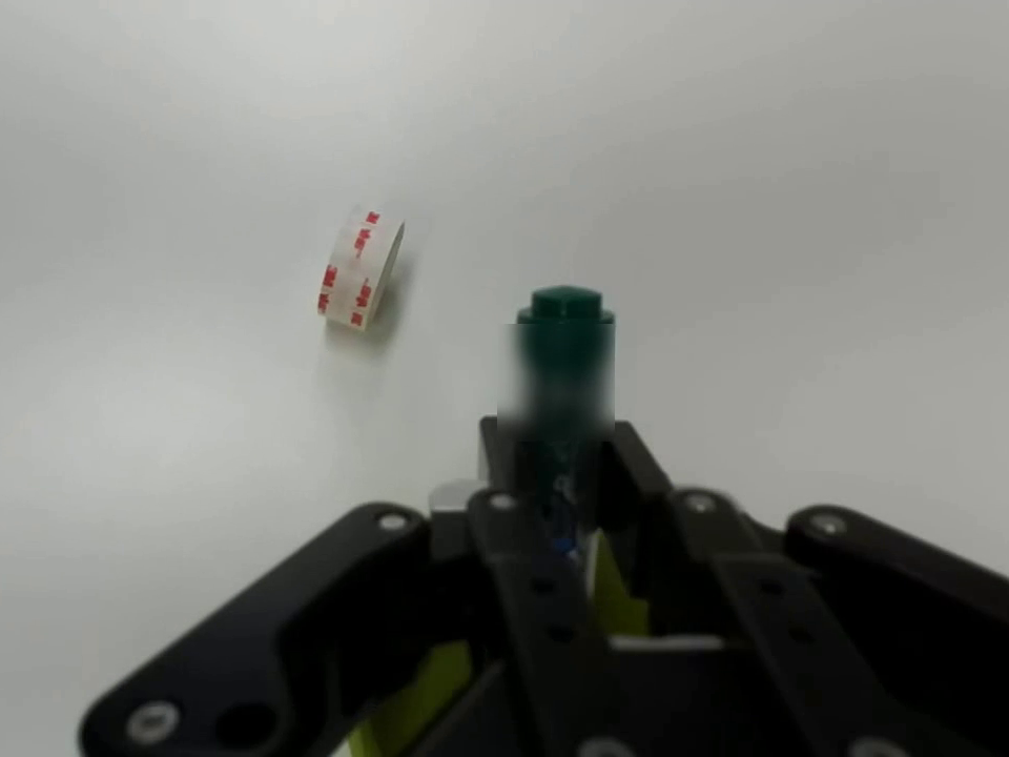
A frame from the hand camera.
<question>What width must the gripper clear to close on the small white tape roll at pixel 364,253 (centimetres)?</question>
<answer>2.1 centimeters</answer>
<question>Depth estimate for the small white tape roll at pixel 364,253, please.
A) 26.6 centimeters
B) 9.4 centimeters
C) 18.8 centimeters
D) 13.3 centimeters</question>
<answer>A) 26.6 centimeters</answer>
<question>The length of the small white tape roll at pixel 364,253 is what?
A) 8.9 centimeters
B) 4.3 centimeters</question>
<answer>B) 4.3 centimeters</answer>
